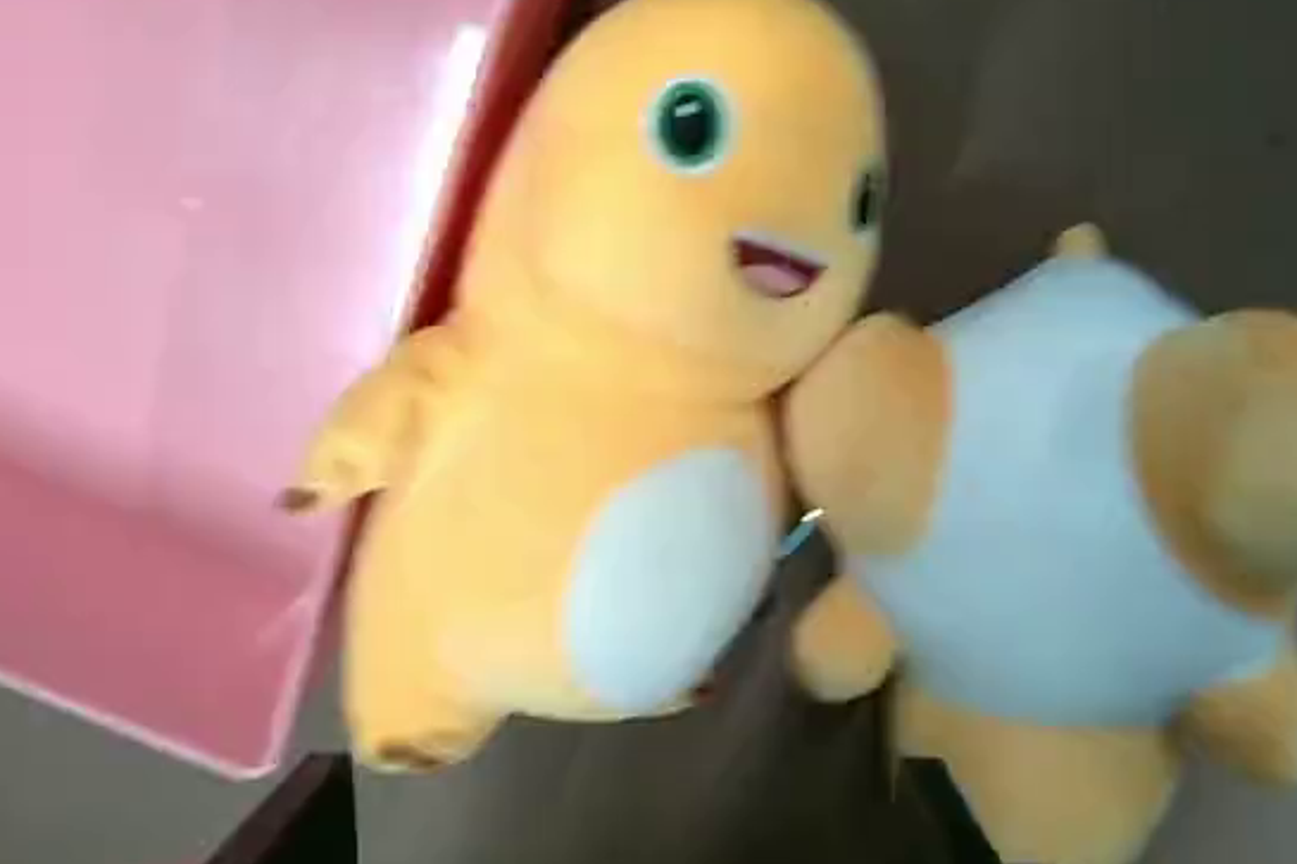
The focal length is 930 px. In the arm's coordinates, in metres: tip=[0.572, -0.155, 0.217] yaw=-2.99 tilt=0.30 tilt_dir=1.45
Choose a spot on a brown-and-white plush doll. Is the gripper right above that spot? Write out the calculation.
Brown-and-white plush doll: pixel (1081, 534)
Going straight down, the gripper lands at: (689, 496)
Offset right in the picture ≈ 0.106 m
Offset up in the picture ≈ -0.006 m
Picture right, in the arm's axes = (cos(yaw), sin(yaw)) = (cos(-2.99), sin(-2.99)) = (-0.989, -0.151)
Picture up, in the arm's axes = (-sin(yaw), cos(yaw)) = (0.151, -0.989)
Move = offset right × picture right + offset up × picture up = 0.106 × (-0.989, -0.151) + (-0.006) × (0.151, -0.989) = (-0.106, -0.010) m
Goal = tip + move = (0.572, -0.155) + (-0.106, -0.010) = (0.466, -0.165) m
Length of the move = √((-0.106)² + (-0.010)²) = 0.106 m
Lined up (within 0.02 m)? 0.106 ≥ 0.02, so no
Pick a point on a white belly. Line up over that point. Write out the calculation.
White belly: pixel (672, 584)
Going straight down, the gripper lands at: (689, 496)
Offset right in the picture ≈ -0.004 m
Offset up in the picture ≈ -0.024 m
Picture right, in the arm's axes = (cos(yaw), sin(yaw)) = (cos(-2.99), sin(-2.99)) = (-0.989, -0.151)
Picture up, in the arm's axes = (-sin(yaw), cos(yaw)) = (0.151, -0.989)
Move = offset right × picture right + offset up × picture up = -0.004 × (-0.989, -0.151) + (-0.024) × (0.151, -0.989) = (0.000, 0.024) m
Goal = tip + move = (0.572, -0.155) + (0.000, 0.024) = (0.572, -0.131) m
Length of the move = √(0.000² + 0.024²) = 0.024 m
Lined up to begin with (within 0.02 m)? 0.024 ≥ 0.02, so no
